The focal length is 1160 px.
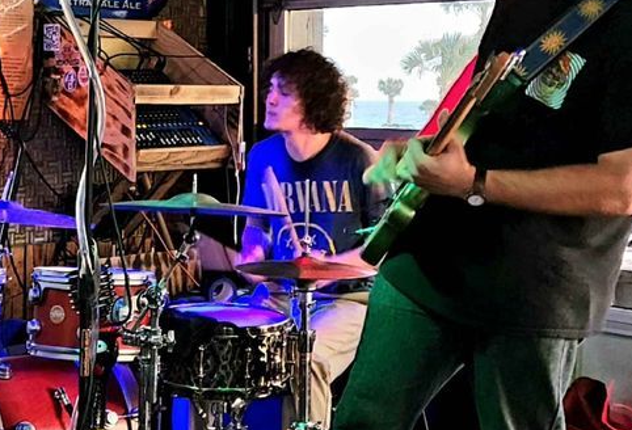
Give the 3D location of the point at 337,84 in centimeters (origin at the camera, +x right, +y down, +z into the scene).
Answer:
(8, -50, 442)

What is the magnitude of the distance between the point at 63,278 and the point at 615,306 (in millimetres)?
2323

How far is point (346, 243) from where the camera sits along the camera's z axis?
4324 millimetres

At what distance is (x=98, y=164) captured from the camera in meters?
2.83

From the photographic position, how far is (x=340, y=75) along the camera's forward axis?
447 centimetres

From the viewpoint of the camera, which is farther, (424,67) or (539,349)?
(424,67)

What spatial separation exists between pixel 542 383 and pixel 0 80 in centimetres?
336

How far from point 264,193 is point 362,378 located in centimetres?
197

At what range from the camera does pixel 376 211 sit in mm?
4356

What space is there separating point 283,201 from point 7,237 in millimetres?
1374

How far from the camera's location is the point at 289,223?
4.30 meters

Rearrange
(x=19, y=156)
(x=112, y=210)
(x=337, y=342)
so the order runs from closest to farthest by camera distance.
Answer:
(x=112, y=210), (x=337, y=342), (x=19, y=156)

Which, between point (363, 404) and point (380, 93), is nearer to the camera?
point (363, 404)

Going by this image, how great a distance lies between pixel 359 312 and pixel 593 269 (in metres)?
1.97

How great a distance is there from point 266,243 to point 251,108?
182 cm

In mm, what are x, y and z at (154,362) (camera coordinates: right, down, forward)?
(-484, 441, 3433)

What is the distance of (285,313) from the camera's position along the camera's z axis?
3.84 m

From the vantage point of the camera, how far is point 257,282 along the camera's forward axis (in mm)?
4883

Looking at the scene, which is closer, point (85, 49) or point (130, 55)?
point (85, 49)

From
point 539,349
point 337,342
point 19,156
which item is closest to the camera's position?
point 539,349

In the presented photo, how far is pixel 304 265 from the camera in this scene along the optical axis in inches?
132

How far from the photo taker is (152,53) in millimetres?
5476

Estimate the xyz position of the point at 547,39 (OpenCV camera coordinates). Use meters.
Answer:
(0.46, -0.35, 2.34)
